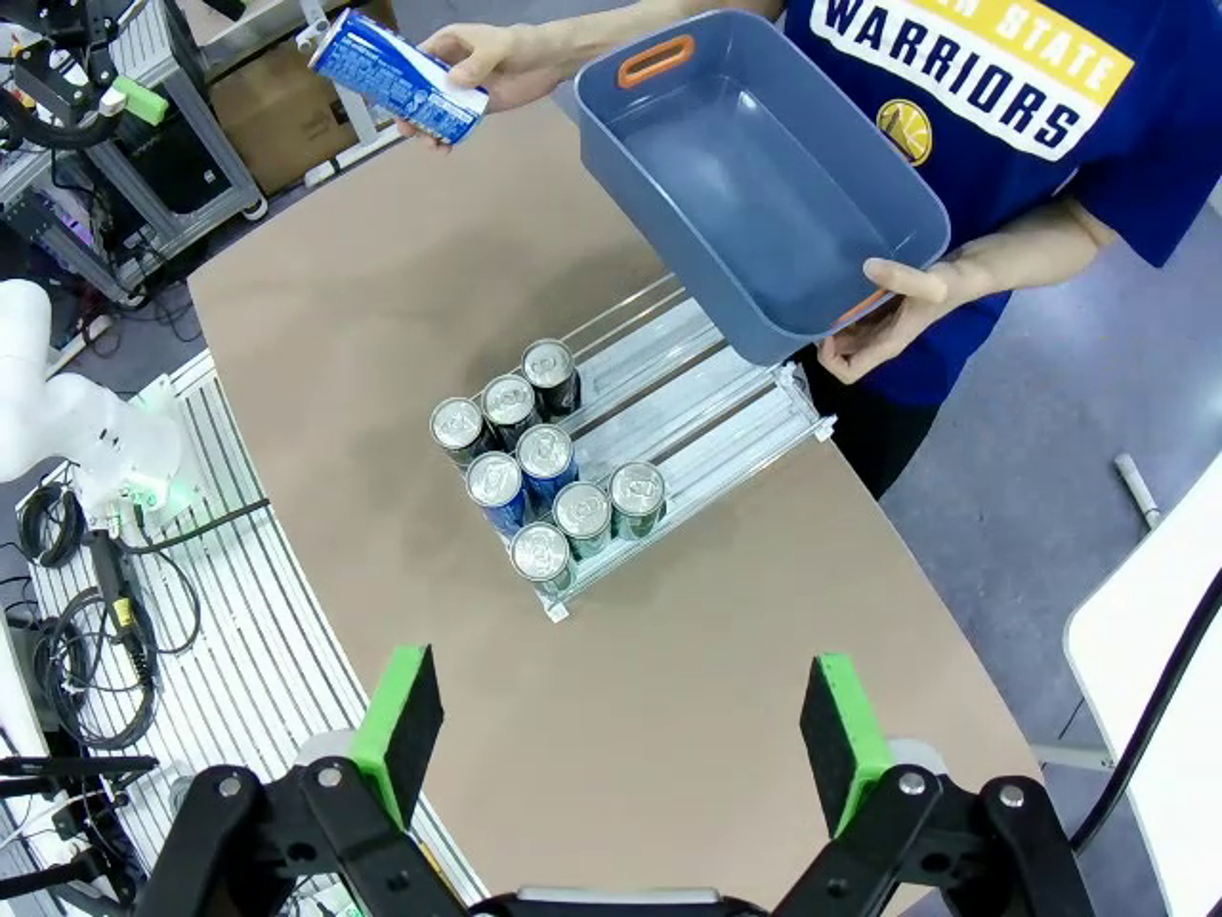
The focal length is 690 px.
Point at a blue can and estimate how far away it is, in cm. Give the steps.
Location: (545, 447)
Edges: (537, 427), (558, 491)
Span in pixels = sqrt((558 - 537)^2 + (491 - 427)^2) = 67 px
Physical span ≈ 6.1 cm
Depth = focal length * physical span / span in pixels = 690 * 6.1 / 67 = 62.8 cm
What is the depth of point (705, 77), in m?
0.55
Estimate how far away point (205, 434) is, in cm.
92.8
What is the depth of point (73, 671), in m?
0.80
